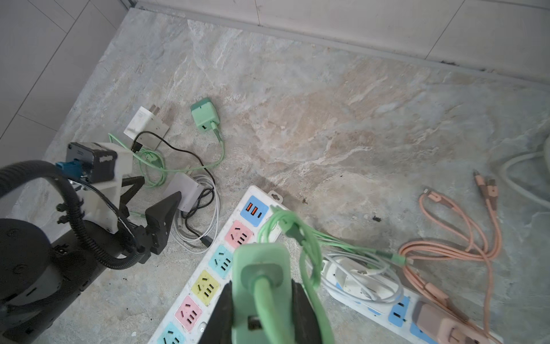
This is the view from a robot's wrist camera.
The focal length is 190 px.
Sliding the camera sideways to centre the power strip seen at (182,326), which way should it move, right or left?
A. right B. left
B. left
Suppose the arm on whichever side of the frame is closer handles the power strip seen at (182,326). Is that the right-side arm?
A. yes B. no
B. no
